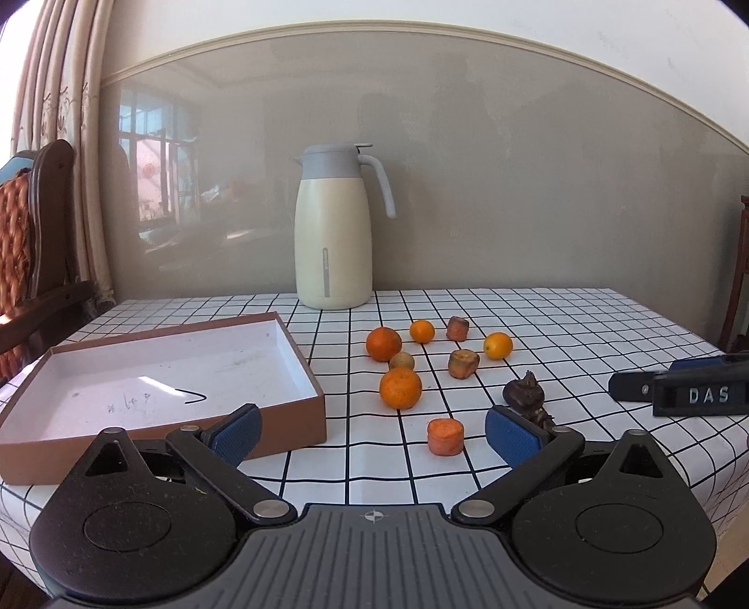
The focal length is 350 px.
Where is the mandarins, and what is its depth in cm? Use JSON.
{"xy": [400, 387], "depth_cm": 31.0}
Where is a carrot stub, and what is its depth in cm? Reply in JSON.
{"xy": [445, 436], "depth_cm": 25.2}
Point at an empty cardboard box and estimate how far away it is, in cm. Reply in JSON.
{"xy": [299, 412], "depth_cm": 25.7}
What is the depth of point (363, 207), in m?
0.553
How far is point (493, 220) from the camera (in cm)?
67.2
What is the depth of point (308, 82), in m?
0.561
